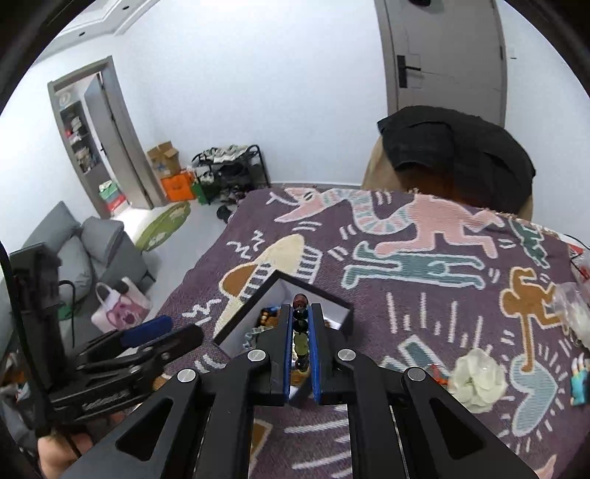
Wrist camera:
### Does pixel (480, 216) lie beyond 0.8 m of the camera? Reply YES or NO.
NO

### How far is pixel (480, 216) away from pixel (119, 243)?
1.68 m

### What depth would a depth sensor at the camera report for pixel (142, 274)?
1.34 m

